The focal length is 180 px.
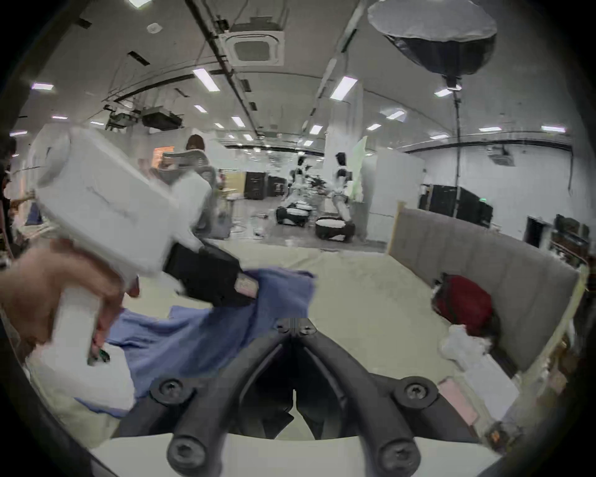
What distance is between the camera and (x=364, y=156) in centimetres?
325.6

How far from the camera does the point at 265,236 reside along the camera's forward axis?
286.2cm

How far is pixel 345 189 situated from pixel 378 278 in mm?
2418

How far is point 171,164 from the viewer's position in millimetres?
783

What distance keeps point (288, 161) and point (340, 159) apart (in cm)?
572.4

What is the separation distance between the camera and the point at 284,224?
3.819 meters

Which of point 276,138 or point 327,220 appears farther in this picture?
point 276,138

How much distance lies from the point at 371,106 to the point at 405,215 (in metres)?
7.228

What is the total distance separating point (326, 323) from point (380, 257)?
72.9 cm

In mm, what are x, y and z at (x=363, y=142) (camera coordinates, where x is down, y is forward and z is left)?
(-1984, 3154, -1344)

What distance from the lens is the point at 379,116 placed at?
18.841ft

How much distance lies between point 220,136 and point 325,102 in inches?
194.72

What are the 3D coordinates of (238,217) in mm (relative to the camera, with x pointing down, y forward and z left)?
(-508, 4056, 1421)

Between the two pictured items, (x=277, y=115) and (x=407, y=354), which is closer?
(x=407, y=354)

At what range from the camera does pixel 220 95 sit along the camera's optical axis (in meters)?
5.283

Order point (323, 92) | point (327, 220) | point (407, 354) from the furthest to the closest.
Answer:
point (323, 92) → point (327, 220) → point (407, 354)

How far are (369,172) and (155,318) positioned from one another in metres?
3.562

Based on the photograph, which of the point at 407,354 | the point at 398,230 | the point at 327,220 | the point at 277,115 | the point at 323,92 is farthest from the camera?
the point at 277,115

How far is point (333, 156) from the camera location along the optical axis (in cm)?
547.4

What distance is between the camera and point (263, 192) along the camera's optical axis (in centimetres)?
788.0

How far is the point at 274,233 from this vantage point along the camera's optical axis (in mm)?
3057

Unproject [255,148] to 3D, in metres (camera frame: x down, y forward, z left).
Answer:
(-4.245, 7.519, 2.031)

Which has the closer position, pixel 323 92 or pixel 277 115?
pixel 323 92
